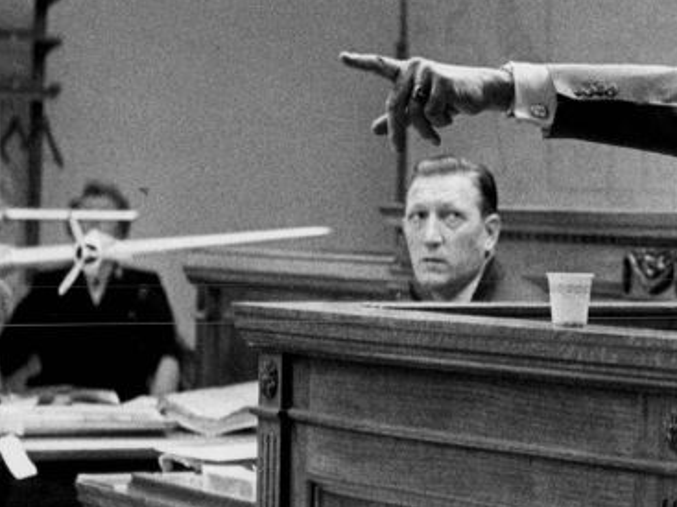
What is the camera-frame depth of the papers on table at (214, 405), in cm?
461.7
